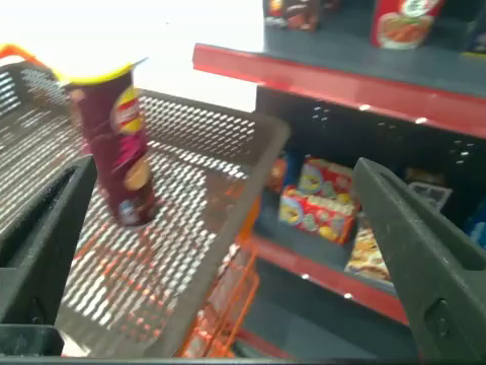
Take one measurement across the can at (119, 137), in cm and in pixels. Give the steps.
Real size ≈ 5.7 cm
Endpoints: (90, 150), (144, 128)
Size in pixels = sqrt((144 - 90)^2 + (150 - 128)^2) = 58 px
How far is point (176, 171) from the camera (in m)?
0.49
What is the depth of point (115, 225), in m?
0.42
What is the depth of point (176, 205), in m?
0.45
